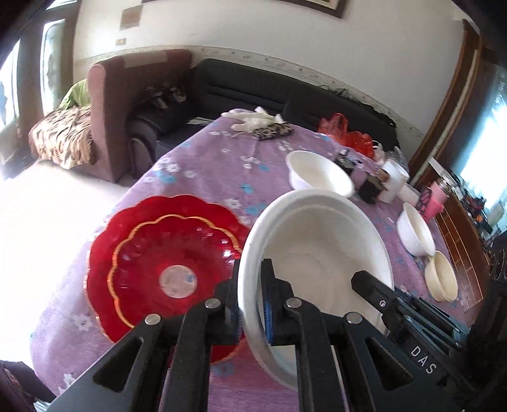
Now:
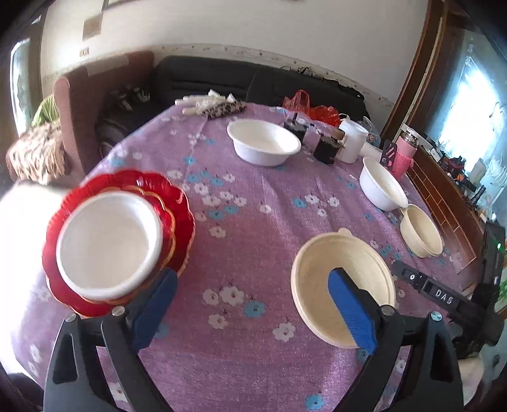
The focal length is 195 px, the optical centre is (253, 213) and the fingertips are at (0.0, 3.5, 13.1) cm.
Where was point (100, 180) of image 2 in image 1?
[157, 201]
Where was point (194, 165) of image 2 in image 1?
[251, 195]
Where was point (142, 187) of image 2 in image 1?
[208, 219]
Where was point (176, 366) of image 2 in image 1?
[239, 400]
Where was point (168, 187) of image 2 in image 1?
[236, 225]
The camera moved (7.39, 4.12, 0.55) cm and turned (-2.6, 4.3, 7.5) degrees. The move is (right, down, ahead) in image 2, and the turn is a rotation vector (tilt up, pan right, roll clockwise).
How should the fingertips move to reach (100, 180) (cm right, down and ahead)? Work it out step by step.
Match in image 1: (157, 201)
Lens distortion: too large to triangulate
Estimated depth ≈ 21.1 cm
Right of the camera ≈ -21.7 cm
Down from the camera ≈ -4.7 cm
Offset = (right, down, depth) - fingertips = (-21.7, -4.7, 21.1) - (0.0, 3.5, 13.1) = (-21.7, -8.2, 8.0) cm
Would closing now pinch that exact spot? no
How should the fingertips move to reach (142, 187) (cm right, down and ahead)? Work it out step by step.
Match in image 1: (208, 219)
Lens distortion: too large to triangulate
Estimated depth ≈ 23.4 cm
Right of the camera ≈ -15.1 cm
Down from the camera ≈ -3.6 cm
Offset = (right, down, depth) - fingertips = (-15.1, -3.6, 23.4) - (0.0, 3.5, 13.1) = (-15.1, -7.1, 10.3) cm
Would closing now pinch that exact spot? no
